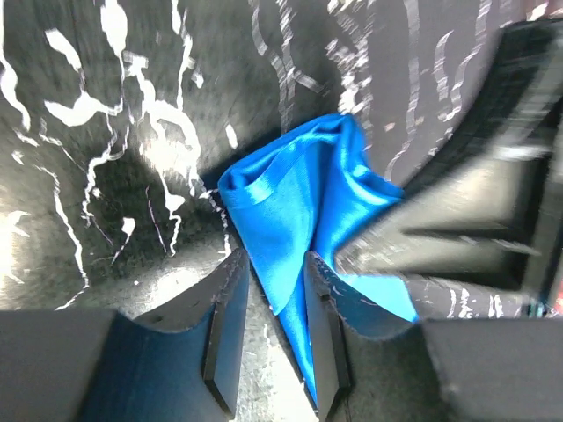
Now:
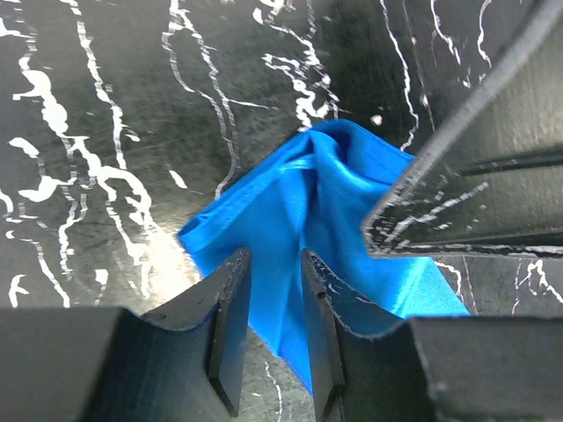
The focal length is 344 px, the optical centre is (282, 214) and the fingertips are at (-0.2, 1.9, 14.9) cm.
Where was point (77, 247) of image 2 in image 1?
[107, 189]
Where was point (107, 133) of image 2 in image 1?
[172, 64]
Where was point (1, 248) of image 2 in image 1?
[4, 172]
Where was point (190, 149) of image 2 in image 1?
[249, 110]
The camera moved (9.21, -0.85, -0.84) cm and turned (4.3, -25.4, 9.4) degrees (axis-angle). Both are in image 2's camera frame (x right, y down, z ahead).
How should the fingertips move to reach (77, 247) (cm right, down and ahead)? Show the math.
Same point in image 1: (107, 189)
Lens distortion: small
With the camera's turn undone = (107, 189) rotated by (-4.3, 25.4, -9.4) degrees = (273, 230)
Parallax in x = 273 - 77 = 196 px
Pixels from centre = 273 - 282 = -9 px
Depth = (focal length × move right - pixels from centre × move ahead) / parallax = (344 × 9.21 - (-9) × (-0.84)) / 196 = (3168.24 - 7.56) / 196 = 3160.68 / 196 = 16.1 cm
Right of the camera = (x - centre x) × depth / focal length = (77 - 282) × 16.1 / 344 = -9.6 cm
Down from the camera = (y - centre y) × depth / focal length = (247 - 214) × 16.1 / 344 = 1.5 cm
Offset = (right, down, depth) - fingertips = (-9.6, 1.5, 16.1) - (-0.2, 1.9, 14.9) = (-9.4, -0.4, 1.2) cm
Would closing now pinch that exact spot? no
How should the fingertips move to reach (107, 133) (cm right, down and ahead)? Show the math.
Same point in image 1: (172, 64)
Lens distortion: small
With the camera's turn undone = (172, 64) rotated by (-4.3, 25.4, -9.4) degrees = (309, 107)
Parallax in x = 309 - 107 = 202 px
Pixels from centre = 309 - 282 = 27 px
Depth = (focal length × move right - pixels from centre × move ahead) / parallax = (344 × 9.21 - 27 × (-0.84)) / 202 = (3168.24 - (-22.68)) / 202 = 3190.92 / 202 = 15.8 cm
Right of the camera = (x - centre x) × depth / focal length = (107 - 282) × 15.8 / 344 = -8.0 cm
Down from the camera = (y - centre y) × depth / focal length = (133 - 214) × 15.8 / 344 = -3.7 cm
Offset = (right, down, depth) - fingertips = (-8.0, -3.7, 15.8) - (-0.2, 1.9, 14.9) = (-7.8, -5.6, 0.9) cm
Would closing now pinch that exact spot? no
